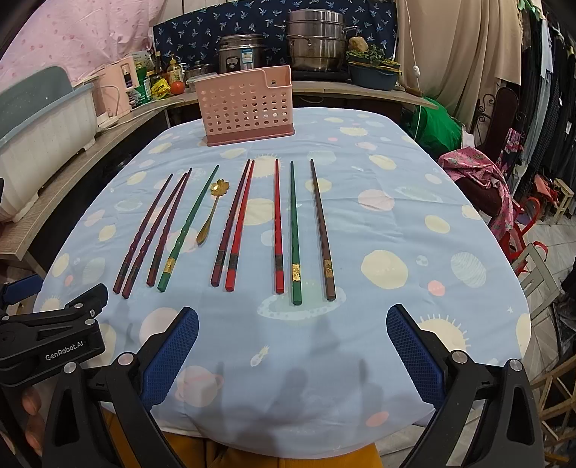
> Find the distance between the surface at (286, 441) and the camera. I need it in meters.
~0.113 m
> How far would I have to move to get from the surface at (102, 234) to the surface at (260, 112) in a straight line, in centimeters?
~35.5 cm
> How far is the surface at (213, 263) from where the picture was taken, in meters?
~0.228 m
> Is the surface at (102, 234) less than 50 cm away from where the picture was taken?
yep
